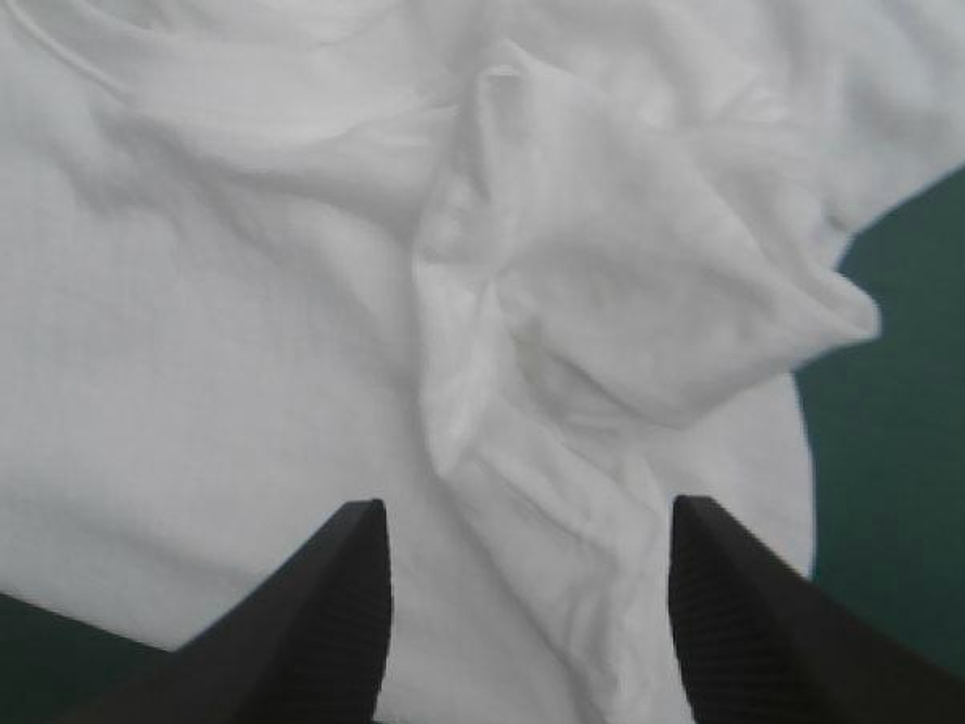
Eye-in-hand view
Prompt: Fingertips: closer than 0.3 metres to the T-shirt at (210, 369)? True or false?
Response: True

